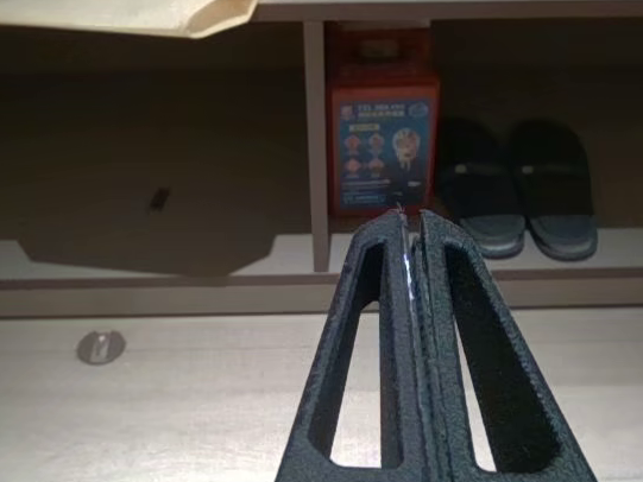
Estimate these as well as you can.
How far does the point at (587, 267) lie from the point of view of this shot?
I'd say 0.961 metres.
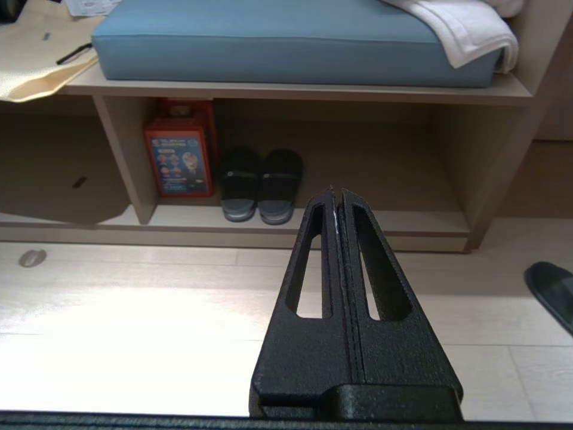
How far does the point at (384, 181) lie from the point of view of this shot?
I'd say 1.054 metres.
